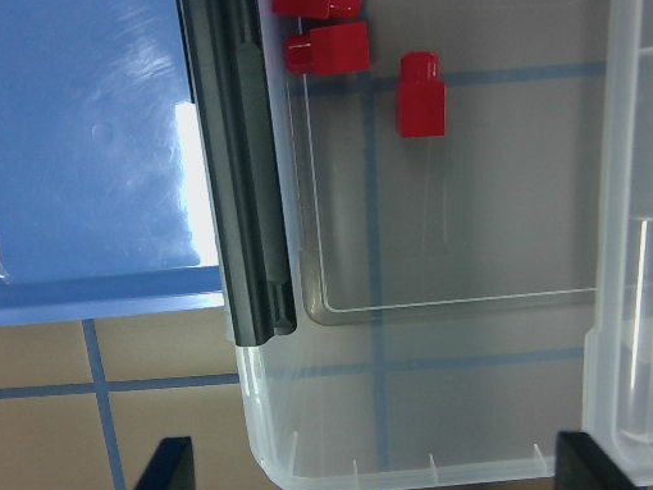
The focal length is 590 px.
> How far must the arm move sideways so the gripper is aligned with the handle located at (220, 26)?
Left: 2.3 inches
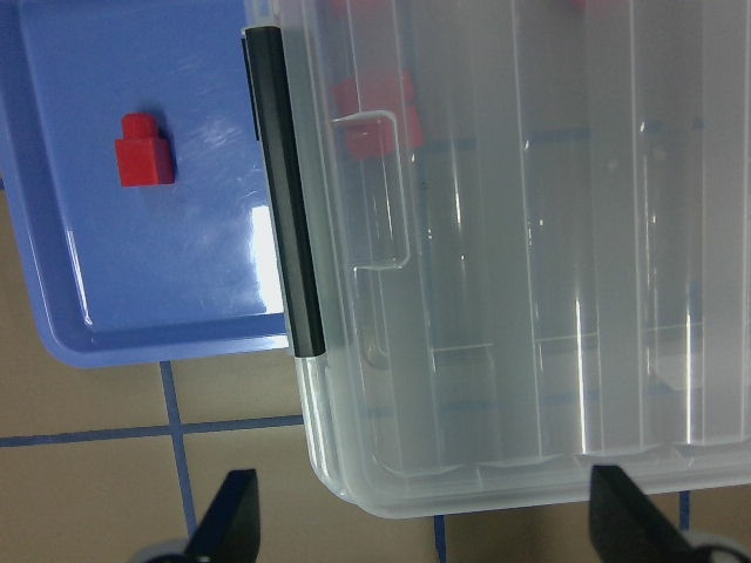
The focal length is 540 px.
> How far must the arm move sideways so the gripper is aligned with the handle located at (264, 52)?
Left: 2.8 inches
